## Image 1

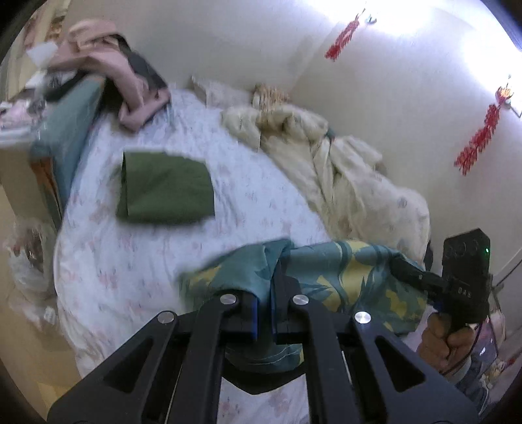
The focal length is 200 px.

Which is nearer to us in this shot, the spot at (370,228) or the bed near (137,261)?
The bed near (137,261)
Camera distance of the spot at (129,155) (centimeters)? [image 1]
About 42.6 cm
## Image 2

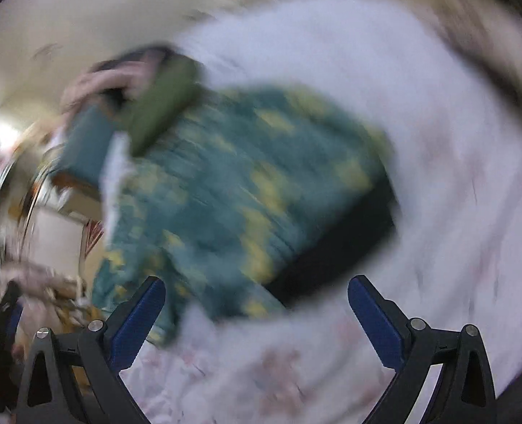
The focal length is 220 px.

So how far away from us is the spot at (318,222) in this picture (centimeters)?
About 19.6 cm
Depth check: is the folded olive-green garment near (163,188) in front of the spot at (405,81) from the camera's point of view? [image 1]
Yes
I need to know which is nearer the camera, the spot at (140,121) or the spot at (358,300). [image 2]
The spot at (358,300)
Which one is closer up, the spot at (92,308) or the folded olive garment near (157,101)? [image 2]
The folded olive garment near (157,101)
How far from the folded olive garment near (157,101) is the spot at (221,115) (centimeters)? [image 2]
About 23.1 cm
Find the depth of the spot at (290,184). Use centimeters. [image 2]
About 23.5 cm
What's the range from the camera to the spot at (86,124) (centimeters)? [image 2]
About 56.3 cm
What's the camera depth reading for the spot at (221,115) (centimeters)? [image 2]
About 34.9 cm
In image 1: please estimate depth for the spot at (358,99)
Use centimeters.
About 113.8 cm
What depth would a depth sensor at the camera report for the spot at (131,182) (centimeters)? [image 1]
About 40.7 cm
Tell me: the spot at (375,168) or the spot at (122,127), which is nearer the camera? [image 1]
The spot at (122,127)
